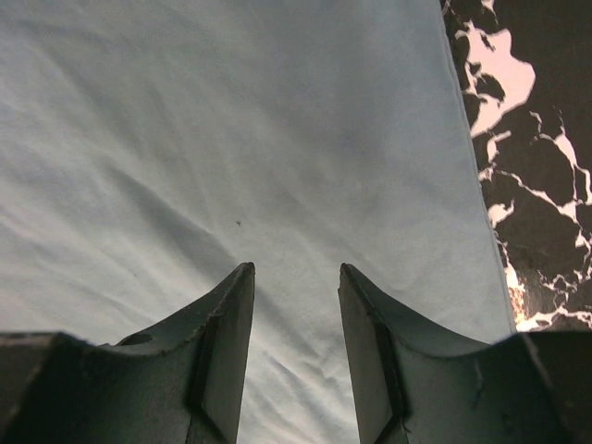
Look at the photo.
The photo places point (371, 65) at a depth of 0.140 metres.
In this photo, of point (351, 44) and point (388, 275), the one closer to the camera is point (351, 44).
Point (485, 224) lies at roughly 0.171 metres from the camera.
